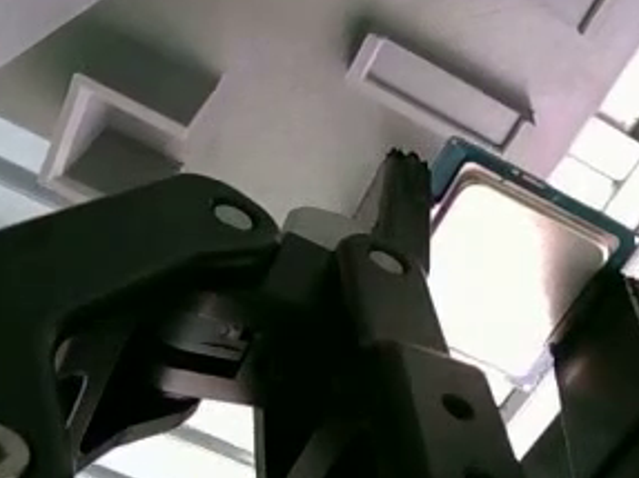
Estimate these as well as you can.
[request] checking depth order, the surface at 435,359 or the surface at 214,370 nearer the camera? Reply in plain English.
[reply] Looks like the surface at 435,359.
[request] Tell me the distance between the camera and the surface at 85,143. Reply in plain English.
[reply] Looks like 27.9 centimeters.
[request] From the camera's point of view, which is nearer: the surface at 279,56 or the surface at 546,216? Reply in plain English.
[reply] Should be the surface at 546,216.
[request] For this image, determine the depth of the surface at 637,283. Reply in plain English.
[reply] It's 14.5 centimeters away.
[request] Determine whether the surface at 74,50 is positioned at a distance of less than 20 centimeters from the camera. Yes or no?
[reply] No
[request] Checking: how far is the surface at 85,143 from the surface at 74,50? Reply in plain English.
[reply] Looks like 3.3 centimeters.
